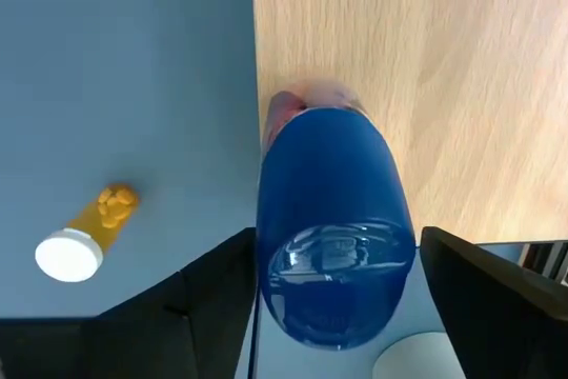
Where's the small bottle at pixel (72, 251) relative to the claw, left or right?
left
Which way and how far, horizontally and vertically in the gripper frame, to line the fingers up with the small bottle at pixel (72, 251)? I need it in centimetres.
left 12.6, down 2.9
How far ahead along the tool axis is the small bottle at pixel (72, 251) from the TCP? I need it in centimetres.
4.3
